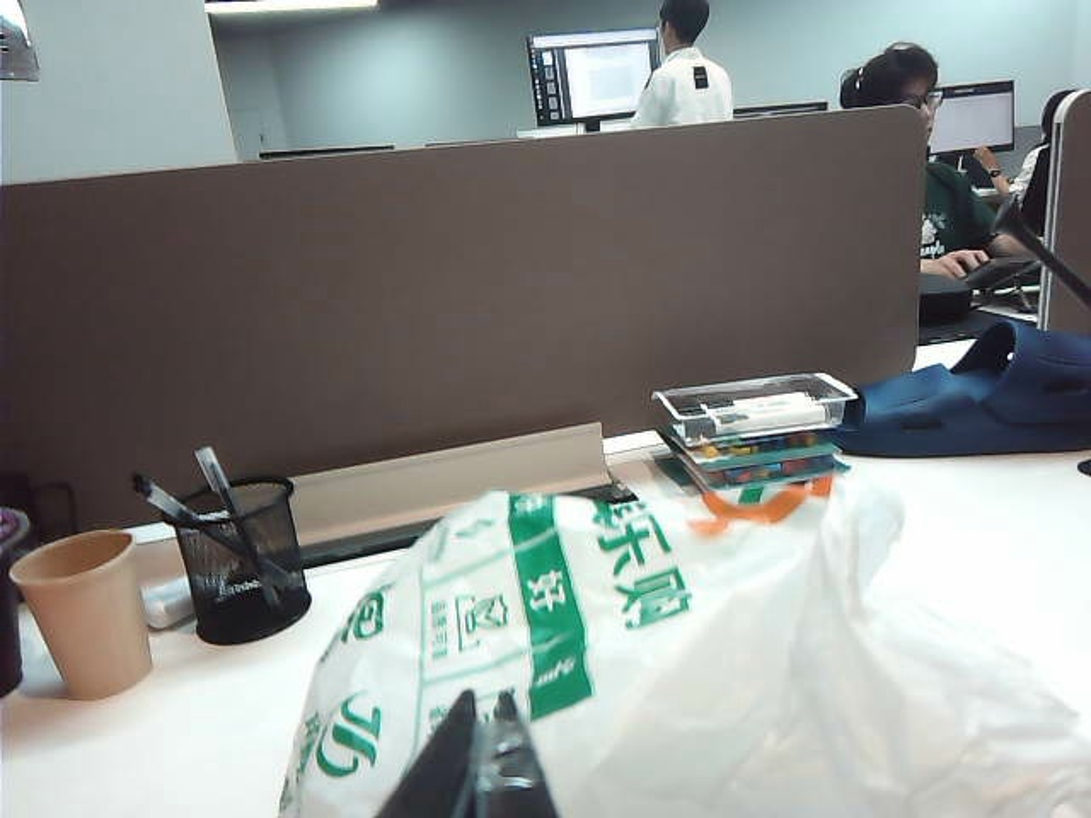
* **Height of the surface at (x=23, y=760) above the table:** 0.0 cm
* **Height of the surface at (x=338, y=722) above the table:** 12.6 cm
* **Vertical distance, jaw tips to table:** 24.0 cm
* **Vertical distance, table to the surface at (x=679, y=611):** 15.6 cm
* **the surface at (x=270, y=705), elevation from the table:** 0.0 cm
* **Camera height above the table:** 30.3 cm
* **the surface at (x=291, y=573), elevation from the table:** 2.9 cm
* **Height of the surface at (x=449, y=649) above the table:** 13.3 cm
